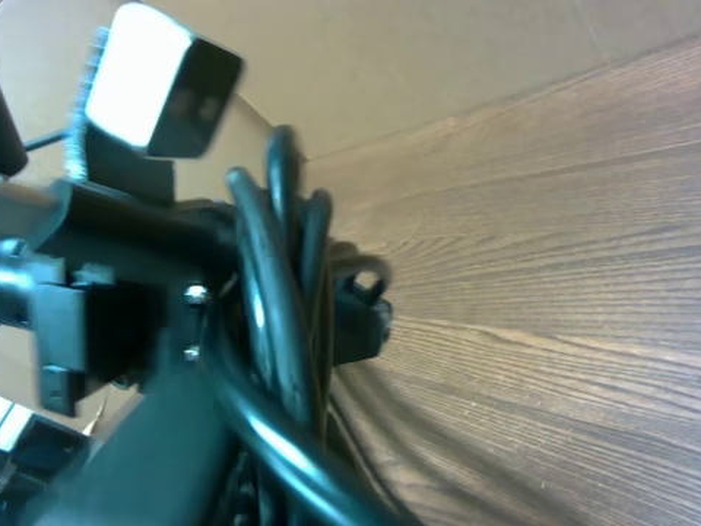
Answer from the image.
Operator: If I drew a straight line from the spot at (468, 465) to the spot at (608, 164), how long would it be?
[a] 725 millimetres
[b] 349 millimetres
[c] 168 millimetres
[d] 81 millimetres
Robot: b
Operator: Where along the depth axis is the spot at (468, 465), counting from the camera?
[a] 94 millimetres
[b] 450 millimetres
[c] 206 millimetres
[d] 984 millimetres
Robot: b
Operator: Now find how far the spot at (285, 117) is from the spot at (500, 98).
[a] 467 millimetres
[b] 1009 millimetres
Robot: a
